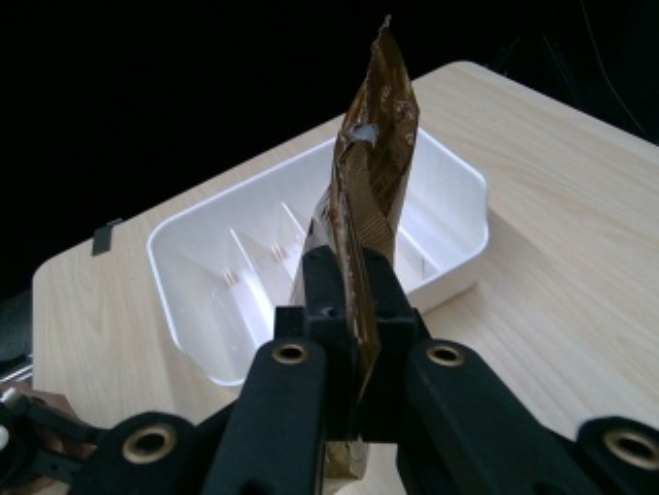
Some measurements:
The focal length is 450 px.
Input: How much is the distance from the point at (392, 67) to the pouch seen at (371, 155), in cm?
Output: Around 2.0 cm.
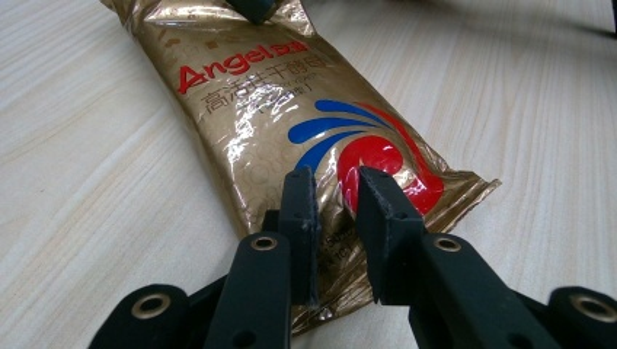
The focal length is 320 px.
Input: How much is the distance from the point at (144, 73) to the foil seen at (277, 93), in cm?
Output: Around 9.4 cm.
